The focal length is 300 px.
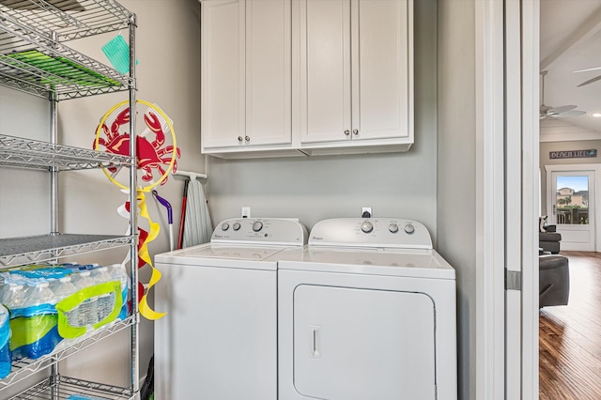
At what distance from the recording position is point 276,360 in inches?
55.2

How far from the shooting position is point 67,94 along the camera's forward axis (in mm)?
1301

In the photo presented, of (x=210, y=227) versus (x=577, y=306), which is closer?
(x=210, y=227)

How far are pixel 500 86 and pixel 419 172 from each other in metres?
1.07

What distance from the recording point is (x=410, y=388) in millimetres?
1240

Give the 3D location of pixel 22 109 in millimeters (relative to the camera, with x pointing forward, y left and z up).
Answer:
(1221, 1118, 364)

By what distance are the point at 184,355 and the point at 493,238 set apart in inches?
59.0

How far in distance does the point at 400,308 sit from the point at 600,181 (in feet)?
22.8

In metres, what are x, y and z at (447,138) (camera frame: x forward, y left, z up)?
(1.64, -0.79, 0.33)

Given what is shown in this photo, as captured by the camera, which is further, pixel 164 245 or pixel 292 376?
pixel 164 245

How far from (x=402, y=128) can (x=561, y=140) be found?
6.92 m

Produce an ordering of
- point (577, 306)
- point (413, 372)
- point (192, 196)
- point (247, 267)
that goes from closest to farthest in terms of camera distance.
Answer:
1. point (413, 372)
2. point (247, 267)
3. point (192, 196)
4. point (577, 306)

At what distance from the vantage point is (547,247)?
4.93 meters

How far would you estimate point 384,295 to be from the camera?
1.28 m

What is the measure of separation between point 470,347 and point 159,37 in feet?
7.92

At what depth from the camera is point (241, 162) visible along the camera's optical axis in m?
2.38

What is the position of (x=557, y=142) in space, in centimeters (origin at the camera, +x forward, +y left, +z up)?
(651, -550, 124)

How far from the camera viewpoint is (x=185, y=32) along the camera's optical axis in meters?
2.22

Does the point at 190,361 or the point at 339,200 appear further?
the point at 339,200

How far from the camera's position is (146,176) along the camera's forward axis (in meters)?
1.37

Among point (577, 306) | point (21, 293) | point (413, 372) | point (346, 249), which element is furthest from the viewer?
point (577, 306)

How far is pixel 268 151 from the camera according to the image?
2.08 meters

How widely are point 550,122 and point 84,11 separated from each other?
8070mm
